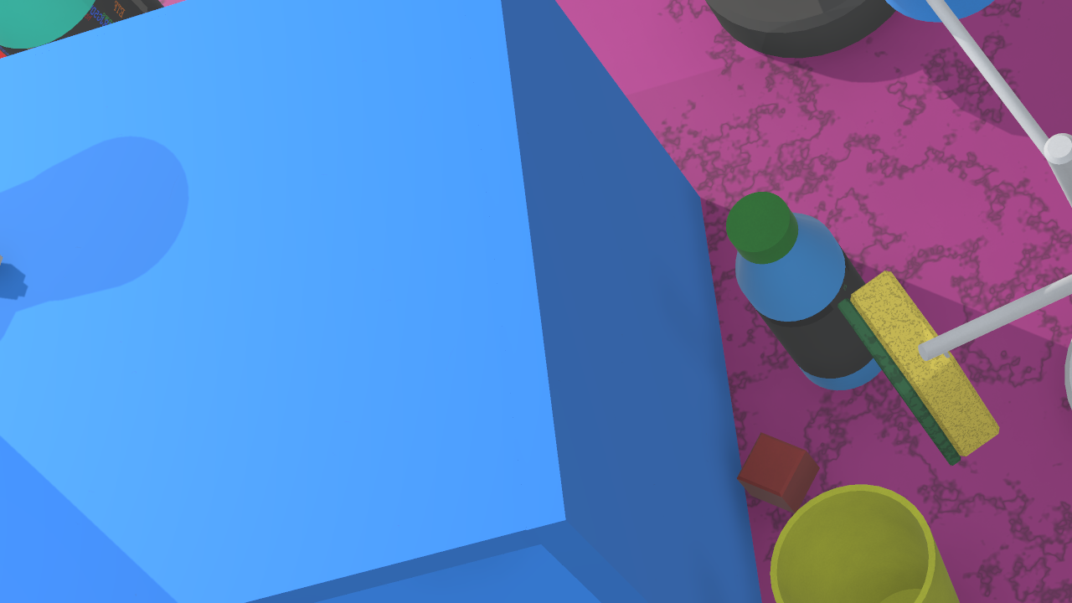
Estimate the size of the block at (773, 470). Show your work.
Real size ≈ 3.2 cm
Opposite edges: (748, 457), (808, 488)
Size in the image = √((808 - 748)² + (488 - 457)²) = 68 px
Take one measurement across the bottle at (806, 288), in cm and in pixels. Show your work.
Real size ≈ 4.8 cm
Opposite edges: (764, 319), (848, 258)
Size in the image = √((848 - 764)² + (319 - 258)²) = 104 px
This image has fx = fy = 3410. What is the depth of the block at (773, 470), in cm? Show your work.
Distance = focal length × real size / size in the image = 3410 × 3.2 / 68 = 160.5 cm
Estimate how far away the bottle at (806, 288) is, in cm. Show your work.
Distance = focal length × real size / size in the image = 3410 × 4.8 / 104 = 157.4 cm
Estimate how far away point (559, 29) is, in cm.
152.8
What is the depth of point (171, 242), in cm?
145.6
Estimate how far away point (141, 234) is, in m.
1.46
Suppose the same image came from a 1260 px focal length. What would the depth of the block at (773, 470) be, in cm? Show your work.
Distance = focal length × real size / size in the image = 1260 × 3.2 / 68 = 59.3 cm
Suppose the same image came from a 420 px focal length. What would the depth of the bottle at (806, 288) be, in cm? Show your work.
Distance = focal length × real size / size in the image = 420 × 4.8 / 104 = 19.4 cm
